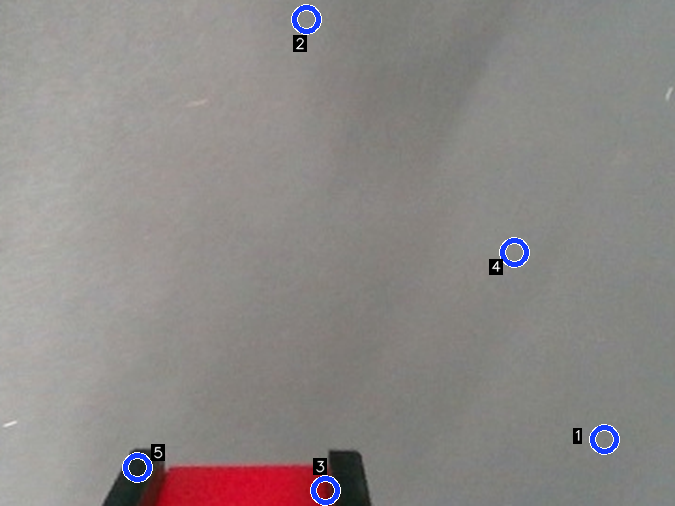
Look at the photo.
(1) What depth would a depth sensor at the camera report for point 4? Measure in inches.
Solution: 11.5
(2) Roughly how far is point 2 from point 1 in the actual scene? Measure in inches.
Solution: 9.0
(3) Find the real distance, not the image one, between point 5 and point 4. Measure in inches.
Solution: 7.4
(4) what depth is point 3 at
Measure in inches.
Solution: 5.5
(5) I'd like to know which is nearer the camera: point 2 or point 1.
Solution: point 2
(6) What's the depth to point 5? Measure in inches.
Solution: 5.8
